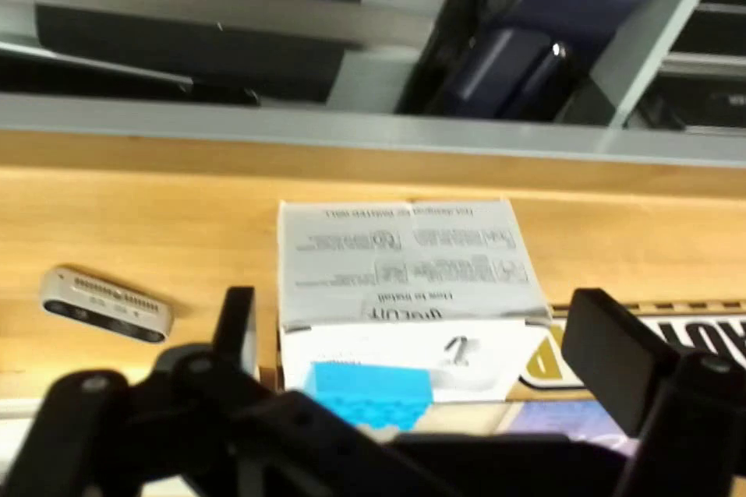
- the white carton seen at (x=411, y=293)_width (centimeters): 13.1
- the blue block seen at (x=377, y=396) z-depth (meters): 0.295
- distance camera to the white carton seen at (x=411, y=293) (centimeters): 28.4
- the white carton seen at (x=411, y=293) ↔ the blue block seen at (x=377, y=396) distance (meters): 0.057
